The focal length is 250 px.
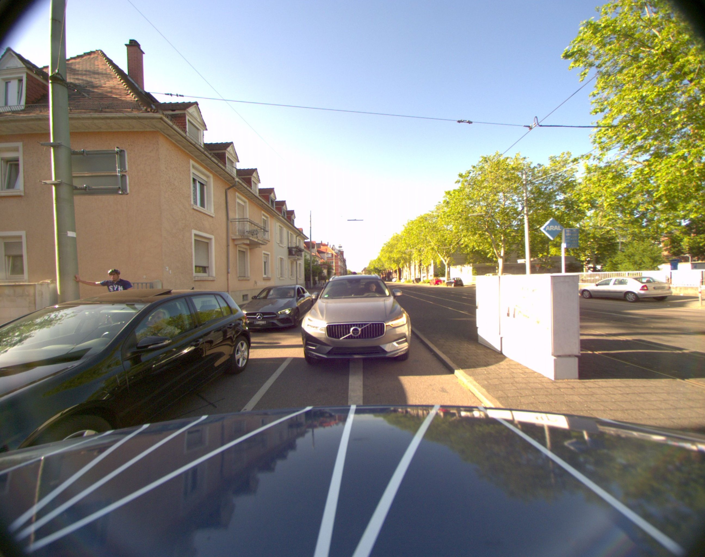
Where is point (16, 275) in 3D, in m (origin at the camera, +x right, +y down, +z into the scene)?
(-13.26, -0.23, 9.74)

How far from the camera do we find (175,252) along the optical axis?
10025mm

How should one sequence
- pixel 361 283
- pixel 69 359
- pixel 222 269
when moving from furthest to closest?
pixel 222 269, pixel 361 283, pixel 69 359

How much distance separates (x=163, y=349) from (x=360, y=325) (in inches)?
98.6

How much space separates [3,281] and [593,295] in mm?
29514

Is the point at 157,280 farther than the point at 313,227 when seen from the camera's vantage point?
No

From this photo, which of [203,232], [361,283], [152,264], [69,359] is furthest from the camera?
[203,232]

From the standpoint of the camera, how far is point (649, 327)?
274 inches

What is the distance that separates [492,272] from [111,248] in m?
48.0

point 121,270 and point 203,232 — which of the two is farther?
point 203,232

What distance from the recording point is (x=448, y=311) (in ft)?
36.9

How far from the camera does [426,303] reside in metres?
14.7

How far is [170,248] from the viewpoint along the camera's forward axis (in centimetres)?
973

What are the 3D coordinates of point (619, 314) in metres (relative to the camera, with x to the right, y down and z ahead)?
(9.91, 1.23, 9.25)

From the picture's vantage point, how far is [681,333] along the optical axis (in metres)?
6.09

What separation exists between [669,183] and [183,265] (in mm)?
22512

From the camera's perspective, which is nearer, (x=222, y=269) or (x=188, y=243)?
(x=188, y=243)

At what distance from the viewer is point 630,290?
13805 millimetres

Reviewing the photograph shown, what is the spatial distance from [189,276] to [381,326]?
33.8ft

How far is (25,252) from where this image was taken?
364 inches

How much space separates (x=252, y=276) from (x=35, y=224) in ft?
31.6

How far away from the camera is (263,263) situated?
1954 cm

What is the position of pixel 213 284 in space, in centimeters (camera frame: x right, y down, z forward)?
(-715, 19, 1262)
